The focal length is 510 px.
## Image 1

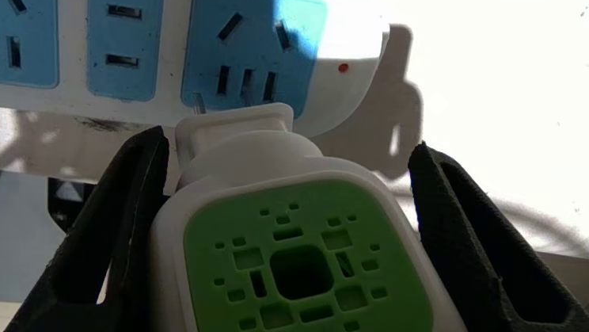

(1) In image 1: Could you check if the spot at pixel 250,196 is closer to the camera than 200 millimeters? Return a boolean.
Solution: True
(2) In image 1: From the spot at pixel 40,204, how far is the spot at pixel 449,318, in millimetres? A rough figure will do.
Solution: 800 millimeters
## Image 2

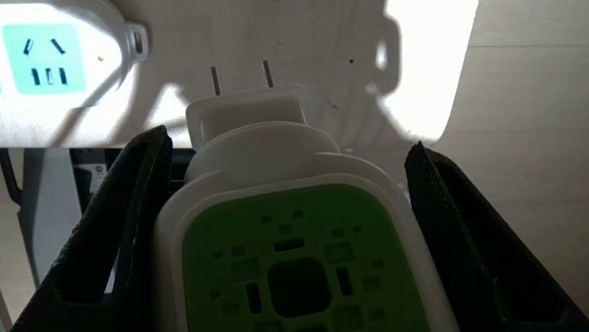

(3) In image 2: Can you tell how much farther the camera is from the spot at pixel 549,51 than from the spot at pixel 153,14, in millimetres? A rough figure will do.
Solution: 850 millimeters
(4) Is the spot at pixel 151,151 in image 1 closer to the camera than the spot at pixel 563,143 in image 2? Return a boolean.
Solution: True
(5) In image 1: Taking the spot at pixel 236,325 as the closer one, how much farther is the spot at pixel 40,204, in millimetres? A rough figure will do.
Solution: 684 millimeters
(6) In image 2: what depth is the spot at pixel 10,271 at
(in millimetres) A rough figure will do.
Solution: 1267 millimeters
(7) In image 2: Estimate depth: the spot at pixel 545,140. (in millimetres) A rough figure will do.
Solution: 1224 millimeters
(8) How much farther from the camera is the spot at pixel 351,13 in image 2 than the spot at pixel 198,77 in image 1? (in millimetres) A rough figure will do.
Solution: 130 millimeters
